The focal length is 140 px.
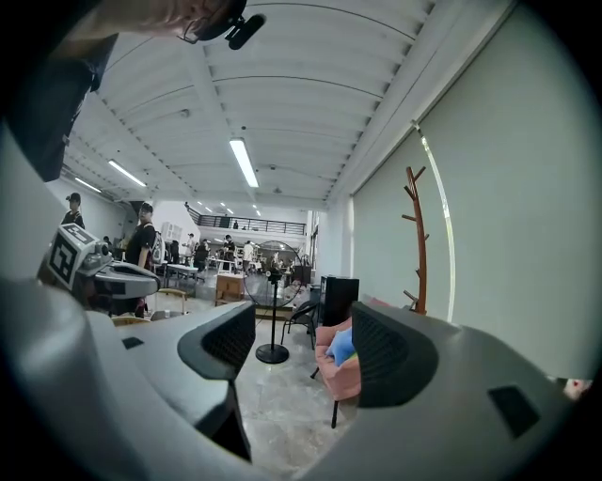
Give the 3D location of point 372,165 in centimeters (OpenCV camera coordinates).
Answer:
(103.6, -104.2, 185.4)

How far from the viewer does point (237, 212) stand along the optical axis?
4.656m

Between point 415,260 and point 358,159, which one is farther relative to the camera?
point 358,159

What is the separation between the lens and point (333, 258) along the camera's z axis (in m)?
3.112

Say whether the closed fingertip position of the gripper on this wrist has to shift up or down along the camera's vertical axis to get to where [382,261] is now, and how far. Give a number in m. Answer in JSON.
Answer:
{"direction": "down", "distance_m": 0.278}

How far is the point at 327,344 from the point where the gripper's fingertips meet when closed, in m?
1.416

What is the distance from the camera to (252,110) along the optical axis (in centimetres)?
141.1

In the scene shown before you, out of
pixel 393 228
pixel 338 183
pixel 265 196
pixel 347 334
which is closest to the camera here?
pixel 347 334

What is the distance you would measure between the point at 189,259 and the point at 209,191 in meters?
2.350

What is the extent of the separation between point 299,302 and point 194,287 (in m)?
2.979

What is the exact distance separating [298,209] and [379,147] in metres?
2.775

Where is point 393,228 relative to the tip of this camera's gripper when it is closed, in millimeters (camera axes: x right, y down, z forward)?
(1072, -138, 1397)

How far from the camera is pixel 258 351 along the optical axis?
4.905ft

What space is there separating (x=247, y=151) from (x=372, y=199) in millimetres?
1981

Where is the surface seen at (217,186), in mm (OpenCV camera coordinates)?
(-2380, -1385, 3496)

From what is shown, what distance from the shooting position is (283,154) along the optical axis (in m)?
2.286

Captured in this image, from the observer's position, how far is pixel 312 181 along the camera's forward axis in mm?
3135

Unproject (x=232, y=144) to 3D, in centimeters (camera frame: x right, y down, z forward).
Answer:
(-93.6, -122.6, 158.5)

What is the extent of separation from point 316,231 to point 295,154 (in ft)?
9.170

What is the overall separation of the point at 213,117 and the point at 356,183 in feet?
8.327

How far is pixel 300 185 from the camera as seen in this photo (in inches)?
131.83

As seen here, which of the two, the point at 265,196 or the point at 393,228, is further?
the point at 265,196

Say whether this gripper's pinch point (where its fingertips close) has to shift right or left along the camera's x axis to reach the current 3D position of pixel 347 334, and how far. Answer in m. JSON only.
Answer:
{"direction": "right", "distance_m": 0.376}

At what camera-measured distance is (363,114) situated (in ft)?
4.473

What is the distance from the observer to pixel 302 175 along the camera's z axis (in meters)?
2.906

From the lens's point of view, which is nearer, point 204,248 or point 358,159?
point 358,159

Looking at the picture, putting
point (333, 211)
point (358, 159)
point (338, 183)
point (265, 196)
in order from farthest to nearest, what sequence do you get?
point (265, 196) → point (333, 211) → point (338, 183) → point (358, 159)
